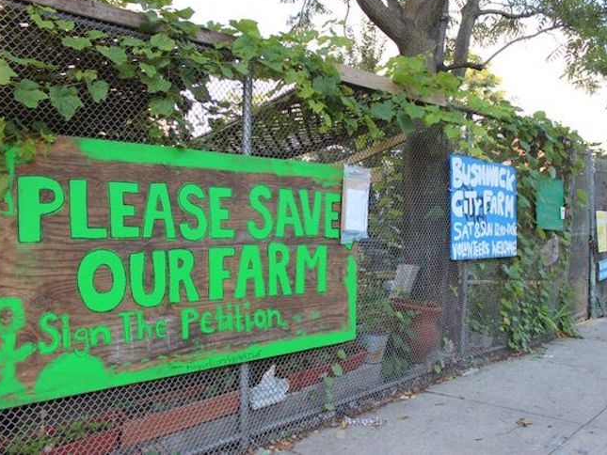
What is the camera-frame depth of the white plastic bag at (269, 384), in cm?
395.1
